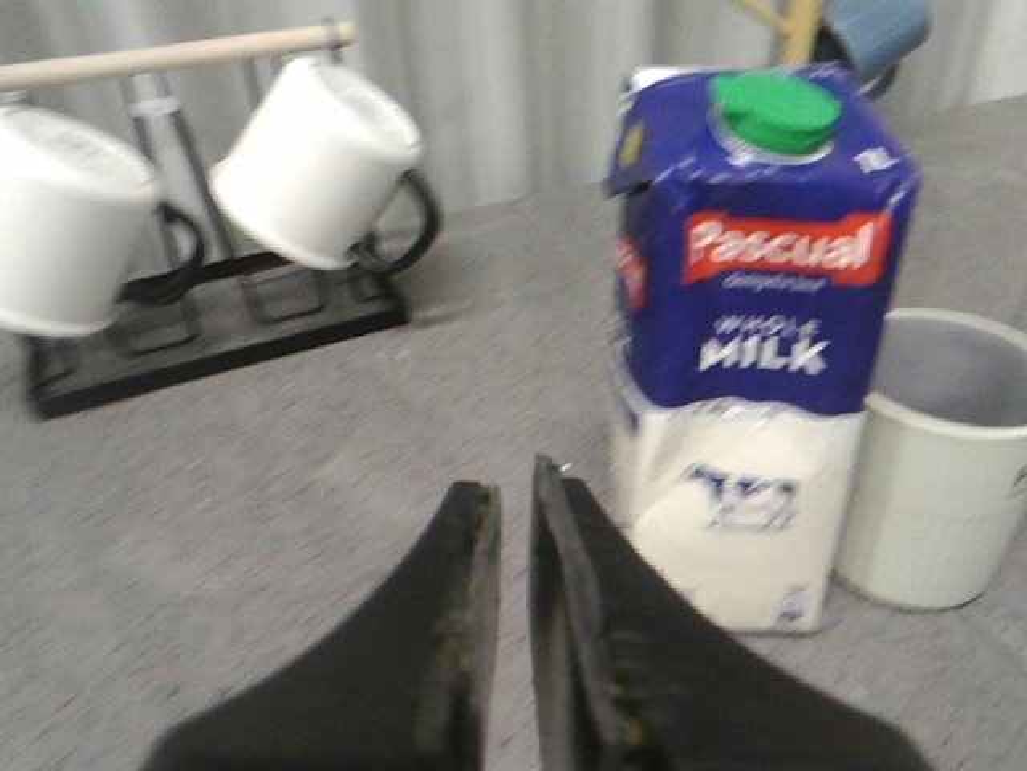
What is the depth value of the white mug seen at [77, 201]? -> About 365 mm.
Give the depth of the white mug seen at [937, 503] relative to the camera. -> About 281 mm.
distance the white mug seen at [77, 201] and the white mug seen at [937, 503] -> About 381 mm.
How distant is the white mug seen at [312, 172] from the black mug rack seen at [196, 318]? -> About 177 mm.
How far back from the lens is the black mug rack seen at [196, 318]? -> About 533 mm.
